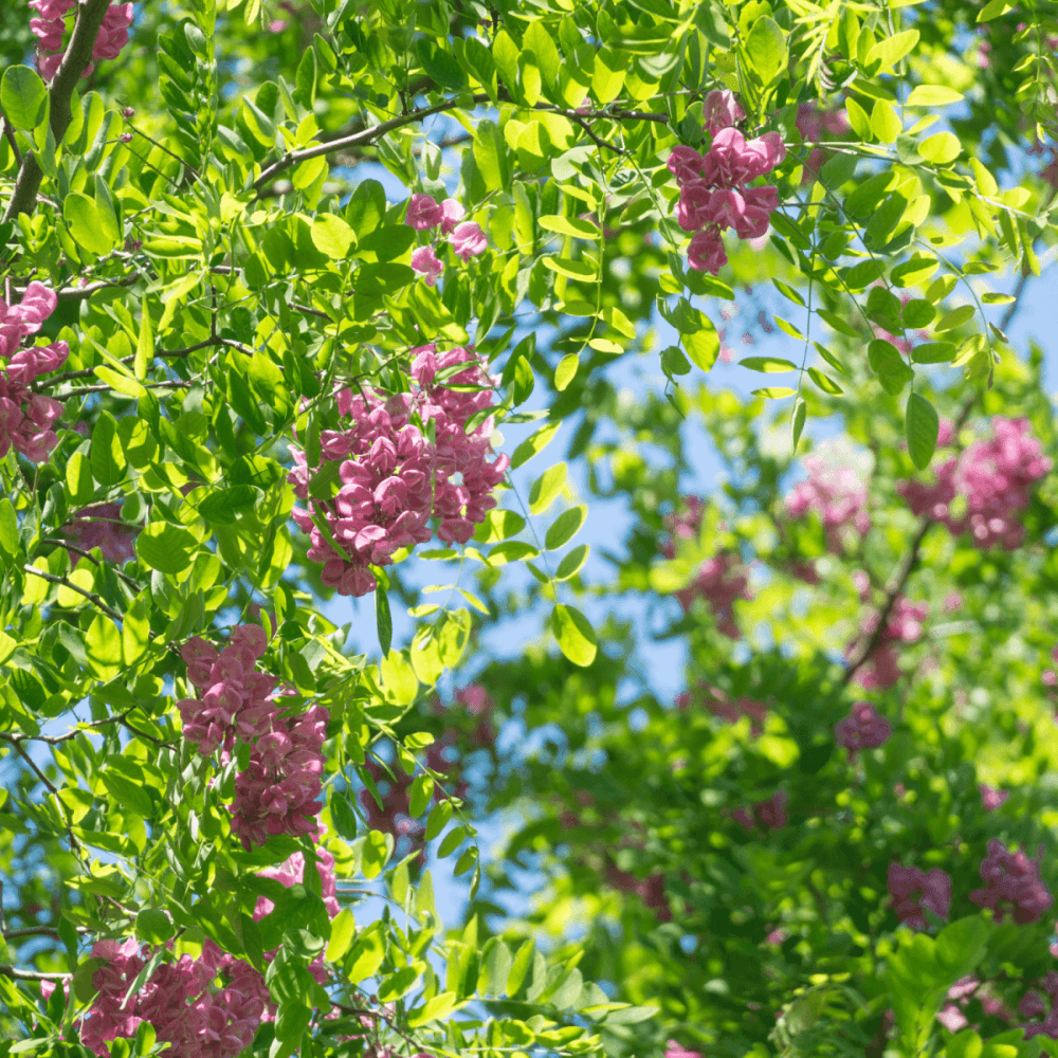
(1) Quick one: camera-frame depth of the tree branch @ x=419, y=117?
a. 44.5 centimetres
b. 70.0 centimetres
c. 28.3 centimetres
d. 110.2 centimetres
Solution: d
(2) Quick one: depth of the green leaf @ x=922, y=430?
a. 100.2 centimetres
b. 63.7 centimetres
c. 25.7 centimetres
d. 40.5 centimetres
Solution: a
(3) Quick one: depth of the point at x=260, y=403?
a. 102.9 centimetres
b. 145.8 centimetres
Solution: a
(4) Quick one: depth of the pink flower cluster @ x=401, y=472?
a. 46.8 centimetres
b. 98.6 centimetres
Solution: b
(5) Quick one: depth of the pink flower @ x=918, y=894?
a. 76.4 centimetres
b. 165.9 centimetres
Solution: b
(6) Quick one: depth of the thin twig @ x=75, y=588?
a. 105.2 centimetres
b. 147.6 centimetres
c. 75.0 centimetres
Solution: a
